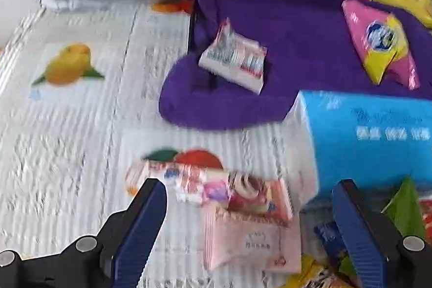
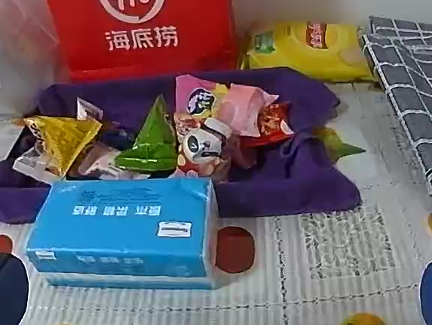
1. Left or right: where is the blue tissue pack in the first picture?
right
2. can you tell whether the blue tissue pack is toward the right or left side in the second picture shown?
left
